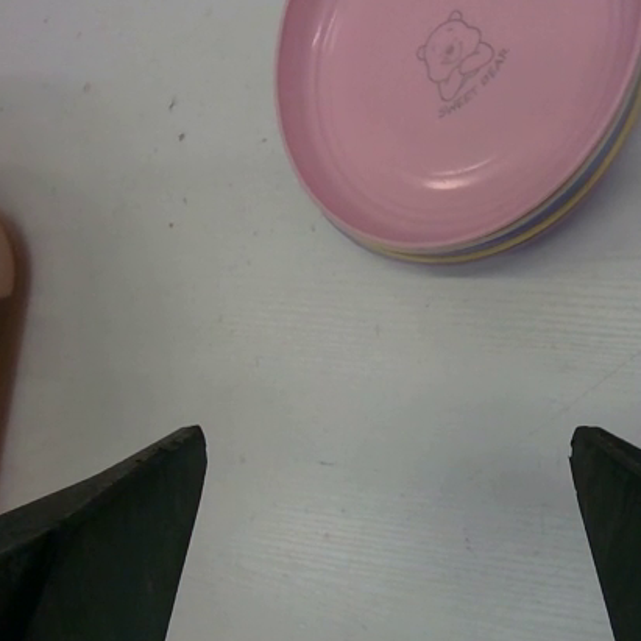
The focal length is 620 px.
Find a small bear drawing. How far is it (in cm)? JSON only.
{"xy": [456, 53], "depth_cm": 30.3}
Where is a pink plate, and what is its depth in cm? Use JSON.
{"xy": [445, 94], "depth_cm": 30.7}
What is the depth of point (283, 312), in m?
0.392
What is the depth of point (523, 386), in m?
0.333
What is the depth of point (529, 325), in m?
0.334
